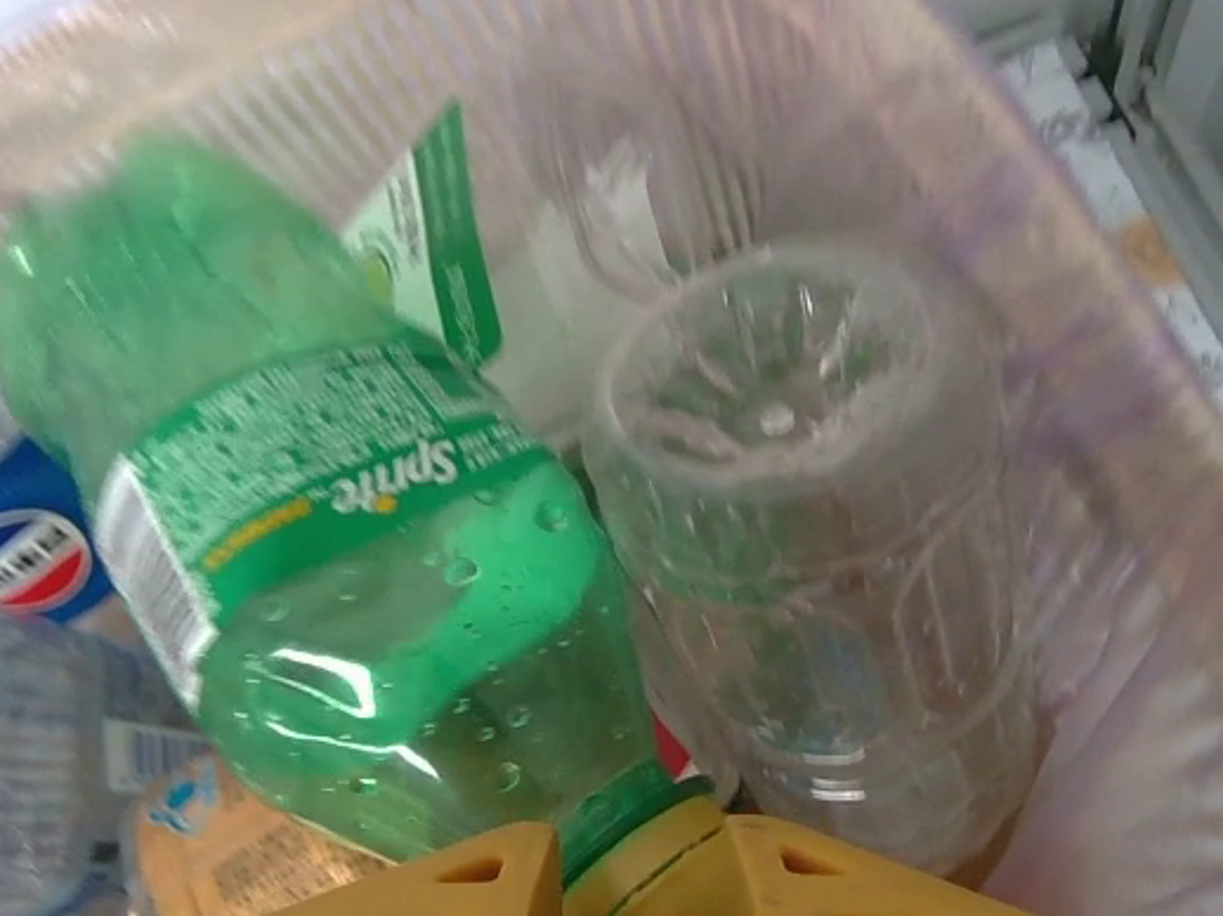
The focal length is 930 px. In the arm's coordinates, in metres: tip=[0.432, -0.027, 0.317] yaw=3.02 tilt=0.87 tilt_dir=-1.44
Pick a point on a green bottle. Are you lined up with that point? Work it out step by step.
Green bottle: at (362, 586)
Going straight down, the gripper lands at: (657, 867)
Gap right in the picture ≈ -0.031 m
Gap up in the picture ≈ 0.030 m
Picture right, in the arm's axes = (cos(yaw), sin(yaw)) = (cos(3.02), sin(3.02)) = (-0.993, 0.121)
Picture up, in the arm's axes = (-sin(yaw), cos(yaw)) = (-0.121, -0.993)
Move = gap right × picture right + gap up × picture up = -0.031 × (-0.993, 0.121) + 0.030 × (-0.121, -0.993) = (0.027, -0.034) m
New position = tip + move = (0.432, -0.027) + (0.027, -0.034) = (0.459, -0.061) m
Distance to move = √(0.027² + (-0.034)²) = 0.043 m
Lined up (within 0.02 m)? 0.043 ≥ 0.02, so no
